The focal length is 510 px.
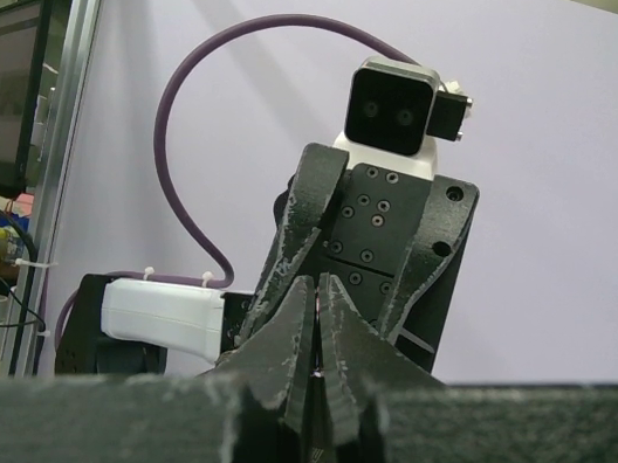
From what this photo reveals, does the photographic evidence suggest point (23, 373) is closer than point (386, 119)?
No

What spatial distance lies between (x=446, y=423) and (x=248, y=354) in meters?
0.06

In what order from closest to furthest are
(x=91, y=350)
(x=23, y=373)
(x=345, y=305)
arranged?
(x=345, y=305) → (x=91, y=350) → (x=23, y=373)

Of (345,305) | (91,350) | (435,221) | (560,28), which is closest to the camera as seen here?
(345,305)

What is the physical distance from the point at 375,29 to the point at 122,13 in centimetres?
35.4

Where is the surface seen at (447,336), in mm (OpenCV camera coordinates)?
(210, 158, 759)

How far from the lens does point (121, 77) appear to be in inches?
27.34

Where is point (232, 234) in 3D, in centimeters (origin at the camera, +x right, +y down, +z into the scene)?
(-10.8, 0.4, 71.8)

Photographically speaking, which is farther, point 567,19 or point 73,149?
point 567,19

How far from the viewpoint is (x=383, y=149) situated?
26.4 cm

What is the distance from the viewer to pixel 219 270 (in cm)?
70.6

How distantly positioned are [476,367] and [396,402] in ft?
2.63

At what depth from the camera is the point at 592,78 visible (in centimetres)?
76.7

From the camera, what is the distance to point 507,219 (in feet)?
2.50

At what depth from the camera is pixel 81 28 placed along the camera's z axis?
676mm

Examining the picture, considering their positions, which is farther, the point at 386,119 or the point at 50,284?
the point at 50,284

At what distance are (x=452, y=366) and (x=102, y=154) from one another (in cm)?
59.3

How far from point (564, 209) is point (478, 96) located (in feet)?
0.73

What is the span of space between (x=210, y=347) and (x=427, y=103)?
0.778 feet

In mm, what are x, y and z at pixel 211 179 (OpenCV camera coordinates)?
(-137, -73, 713)

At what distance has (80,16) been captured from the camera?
675 millimetres

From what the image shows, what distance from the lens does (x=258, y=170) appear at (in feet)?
2.36

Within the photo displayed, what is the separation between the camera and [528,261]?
769 mm
